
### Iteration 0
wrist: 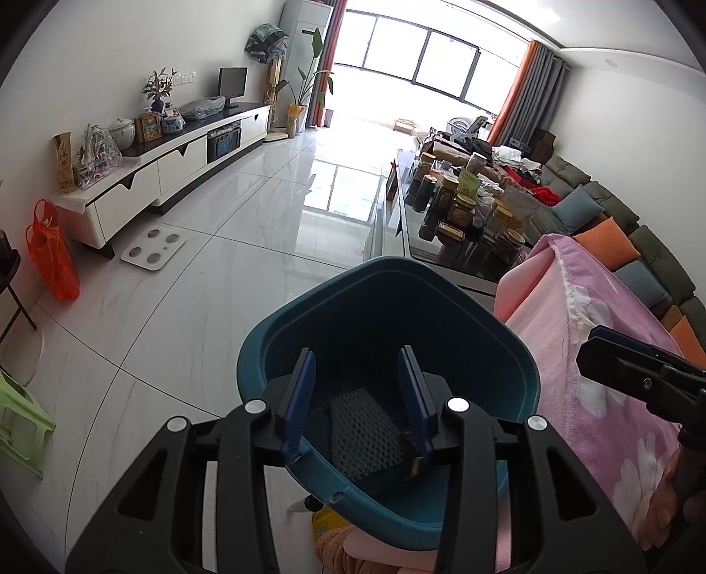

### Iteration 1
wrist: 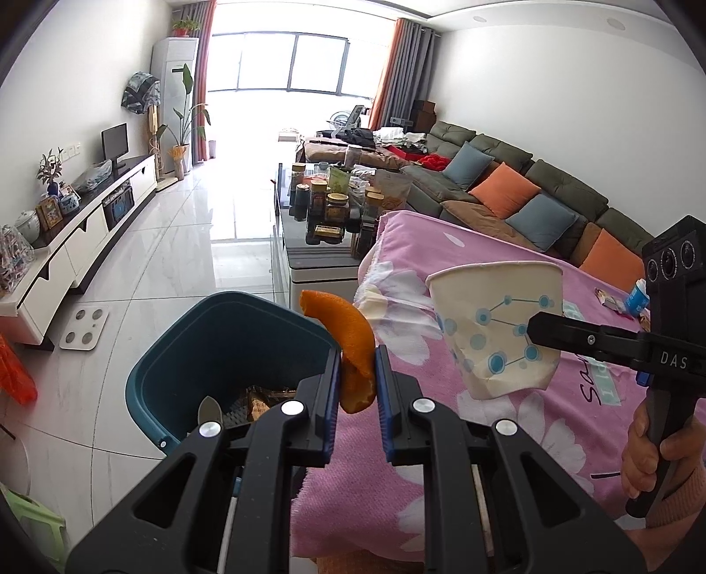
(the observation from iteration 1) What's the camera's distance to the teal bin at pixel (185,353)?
266 millimeters.
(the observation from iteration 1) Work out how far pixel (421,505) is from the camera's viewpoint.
115 millimeters.
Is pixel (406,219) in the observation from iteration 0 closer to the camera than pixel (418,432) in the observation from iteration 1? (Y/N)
N.
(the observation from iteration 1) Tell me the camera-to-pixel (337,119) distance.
3355 millimeters.
